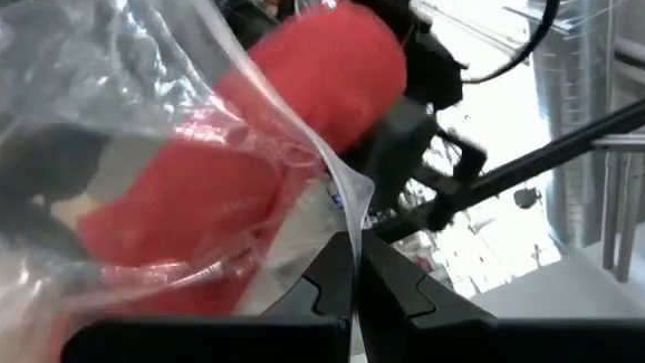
Q: Is the distance from the camera to the surface at [537, 229] greater than the distance to the surface at [525, 299]? Format: JSON
A: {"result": true}
Q: How far does the camera sit from the surface at [538, 127], in m? Format: JSON
A: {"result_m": 2.12}
Q: For this image, determine the depth of the surface at [577, 3]. (Unit: m) Format: JSON
A: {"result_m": 1.64}
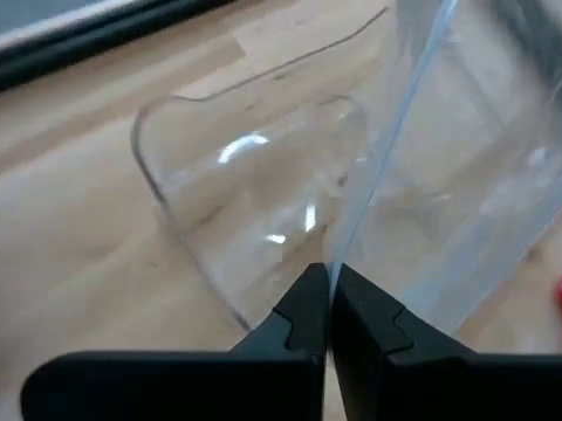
Q: Is the distance from the camera to the surface at [342, 199] greater than the distance to the surface at [415, 338]? Format: JSON
A: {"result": true}
Q: How far does the camera sit from the surface at [260, 269], in m? Format: JSON
A: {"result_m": 0.31}
Q: For this image, determine the depth of the surface at [514, 29]. (Unit: m) Format: JSON
A: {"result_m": 0.47}
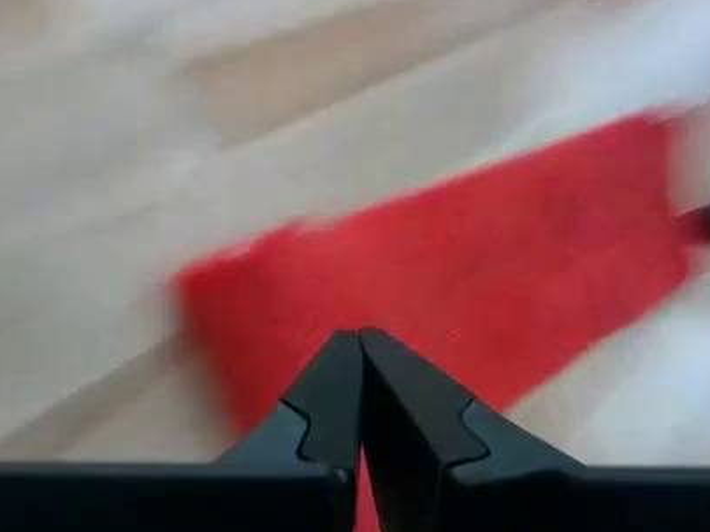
Q: Is the distance from the camera to the surface at [703, 455] greater than the distance to the bandage at pixel [269, 302]? Format: JSON
A: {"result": true}
Q: How far does the camera sit from the surface at [496, 183], in m? Format: JSON
A: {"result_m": 0.24}
Q: For this image, determine the depth of the surface at [398, 201]. (Unit: m) Format: JSON
A: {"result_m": 0.22}
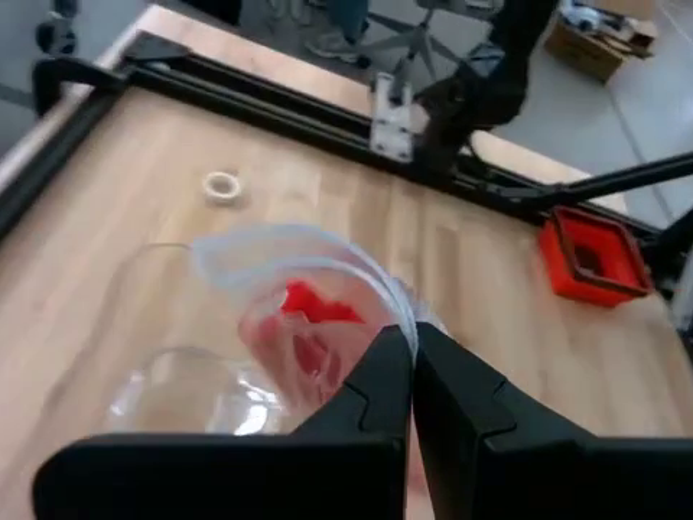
Q: Is the distance from the camera to the surface at [690, 348] greater than the distance to the surface at [182, 413]? Format: JSON
A: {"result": true}
Q: How far does the camera sit from the surface at [622, 345], in m? Format: JSON
A: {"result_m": 0.52}
Q: For this image, determine the depth of the surface at [159, 130]. (Unit: m) Format: JSON
A: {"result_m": 0.50}
